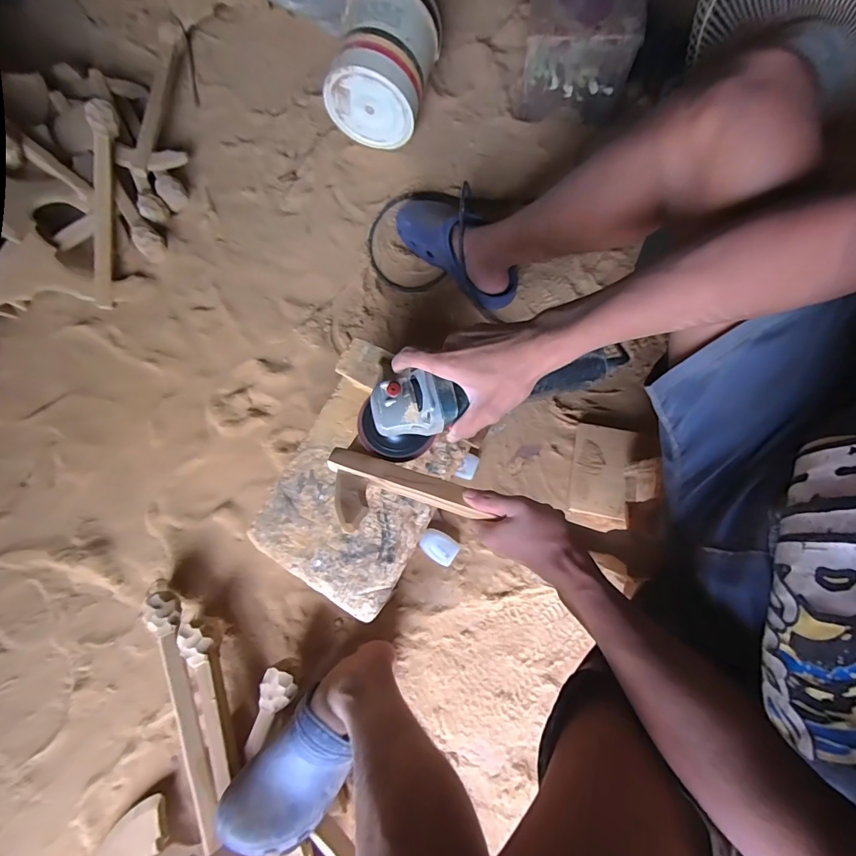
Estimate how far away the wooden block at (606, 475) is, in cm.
71.3
